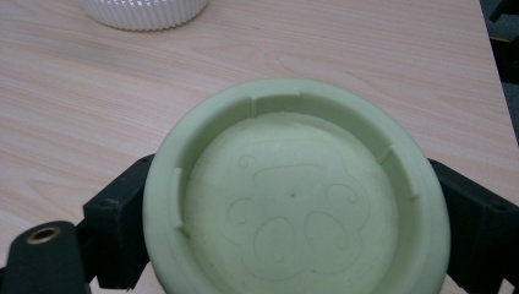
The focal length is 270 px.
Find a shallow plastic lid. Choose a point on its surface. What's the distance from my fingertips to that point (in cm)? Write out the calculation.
Where the fingertips would meet: pixel (280, 162), depth ≈ 11.2 cm
Shallow plastic lid: pixel (294, 203), depth ≈ 7.1 cm
Ahead = object depth - fingertip depth = 7.1 - 11.2 = -4.1 cm
Right of the fingertips ≈ 0.1 cm
Down from the fingertips ≈ 0.9 cm
Distance = √(ahead² + right² + down²) = √((-4.1)² + 0.1² + 0.9²) = 4.2 cm
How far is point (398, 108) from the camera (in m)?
0.23
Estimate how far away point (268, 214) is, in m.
0.07
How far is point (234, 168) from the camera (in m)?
0.07
